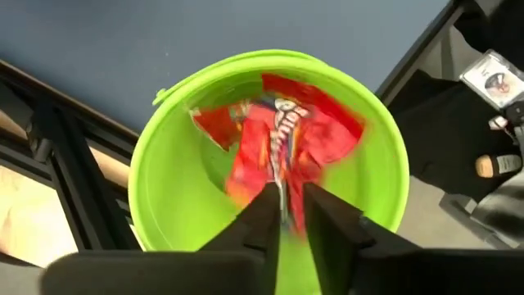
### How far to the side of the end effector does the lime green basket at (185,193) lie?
Left by 6.1 cm.

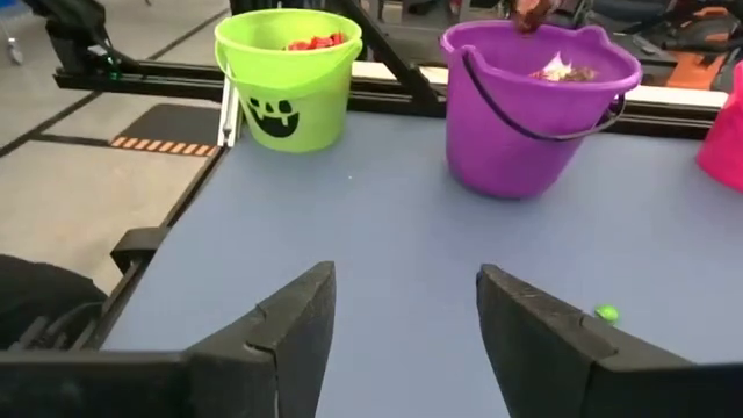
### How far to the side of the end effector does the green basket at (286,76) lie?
Left by 9.1 cm.

